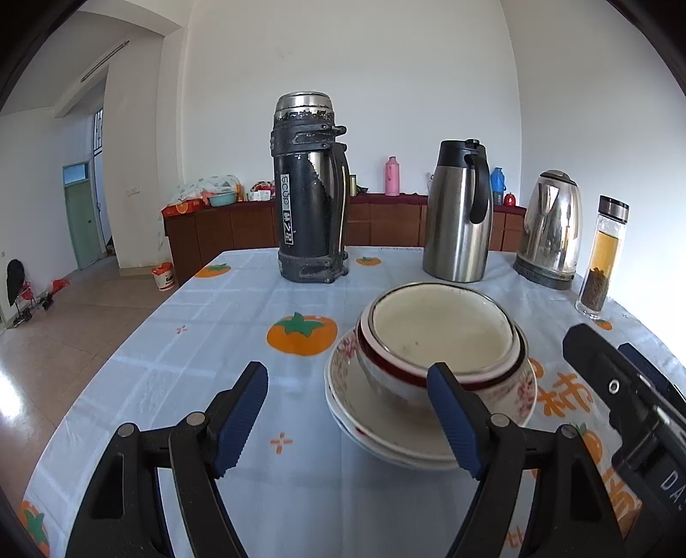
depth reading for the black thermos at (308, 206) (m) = 0.40
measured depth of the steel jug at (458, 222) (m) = 0.42
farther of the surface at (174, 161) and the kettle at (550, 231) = surface at (174, 161)
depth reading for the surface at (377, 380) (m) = 0.15
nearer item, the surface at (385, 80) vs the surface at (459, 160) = surface at (459, 160)
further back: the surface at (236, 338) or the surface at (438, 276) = surface at (438, 276)
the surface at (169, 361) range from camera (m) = 0.26
